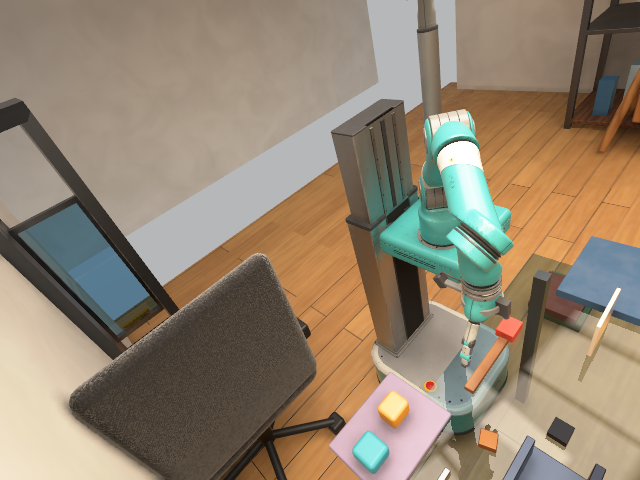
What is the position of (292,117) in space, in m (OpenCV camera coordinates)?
(-0.333, -1.484, 4.366)

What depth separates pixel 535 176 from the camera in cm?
259.9

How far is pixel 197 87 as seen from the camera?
138.07 inches

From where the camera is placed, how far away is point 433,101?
1003 millimetres

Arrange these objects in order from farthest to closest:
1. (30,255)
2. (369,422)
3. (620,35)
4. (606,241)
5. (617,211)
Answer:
(620,35) > (617,211) > (30,255) > (606,241) > (369,422)

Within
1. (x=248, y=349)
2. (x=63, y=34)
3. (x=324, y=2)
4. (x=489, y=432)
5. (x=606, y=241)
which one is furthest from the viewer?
(x=324, y=2)

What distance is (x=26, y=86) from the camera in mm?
2677

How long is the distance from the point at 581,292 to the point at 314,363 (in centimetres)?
77.0

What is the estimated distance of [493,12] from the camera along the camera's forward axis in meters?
3.523

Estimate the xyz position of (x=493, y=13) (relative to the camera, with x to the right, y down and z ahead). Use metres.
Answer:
(1.698, -2.217, 3.528)

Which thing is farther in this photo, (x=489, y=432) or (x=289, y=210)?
(x=289, y=210)

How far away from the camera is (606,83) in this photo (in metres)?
2.710

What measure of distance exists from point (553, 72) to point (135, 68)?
151.60 inches

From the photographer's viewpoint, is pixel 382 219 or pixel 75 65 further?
pixel 75 65

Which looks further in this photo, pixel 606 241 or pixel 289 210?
pixel 289 210

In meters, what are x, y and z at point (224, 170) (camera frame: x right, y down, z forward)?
(-1.054, -0.767, 3.977)

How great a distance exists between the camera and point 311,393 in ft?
5.720

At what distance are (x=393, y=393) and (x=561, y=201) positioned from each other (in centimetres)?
214.8

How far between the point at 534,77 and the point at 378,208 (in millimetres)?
3520

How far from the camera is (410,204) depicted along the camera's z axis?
1.215 meters

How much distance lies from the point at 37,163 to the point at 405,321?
3.089m

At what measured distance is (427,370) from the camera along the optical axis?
1.427m

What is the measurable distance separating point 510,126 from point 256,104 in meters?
2.575
